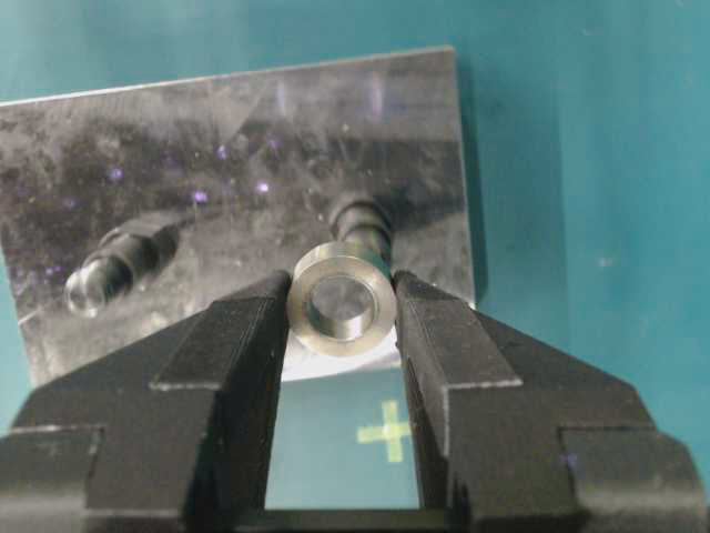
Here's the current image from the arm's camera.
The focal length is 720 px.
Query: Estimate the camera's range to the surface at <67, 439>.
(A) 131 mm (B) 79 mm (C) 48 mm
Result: (B)
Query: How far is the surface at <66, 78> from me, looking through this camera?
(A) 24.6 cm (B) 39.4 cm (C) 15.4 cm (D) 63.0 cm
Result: (A)
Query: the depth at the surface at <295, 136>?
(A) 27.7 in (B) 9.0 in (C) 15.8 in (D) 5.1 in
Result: (B)
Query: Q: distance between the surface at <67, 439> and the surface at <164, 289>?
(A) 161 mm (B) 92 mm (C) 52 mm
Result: (A)
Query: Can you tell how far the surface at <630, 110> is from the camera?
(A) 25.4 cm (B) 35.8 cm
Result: (A)
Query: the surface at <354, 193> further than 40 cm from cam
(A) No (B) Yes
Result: (A)
